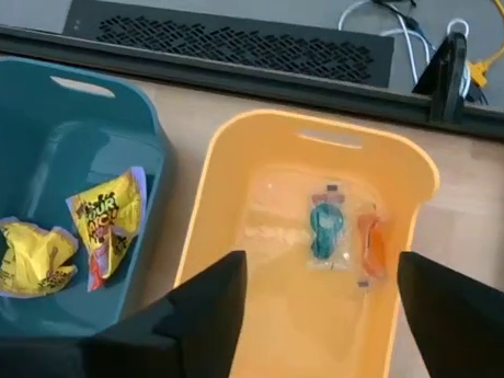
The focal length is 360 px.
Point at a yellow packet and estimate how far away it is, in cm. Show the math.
Location: (33, 274)
Edge pixels: (32, 297), (37, 226)
Size in pixels = sqrt((37 - 32)^2 + (297 - 226)^2) = 71 px
True size ≈ 5.6 cm
Distance = focal length * true size / size in pixels = 360 * 5.6 / 71 = 28.4 cm
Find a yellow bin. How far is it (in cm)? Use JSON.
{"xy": [318, 329], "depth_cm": 27.6}
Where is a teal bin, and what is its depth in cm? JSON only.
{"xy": [43, 135], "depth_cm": 29.9}
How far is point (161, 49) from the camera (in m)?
0.62
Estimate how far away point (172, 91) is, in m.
0.31
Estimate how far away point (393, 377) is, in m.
0.27
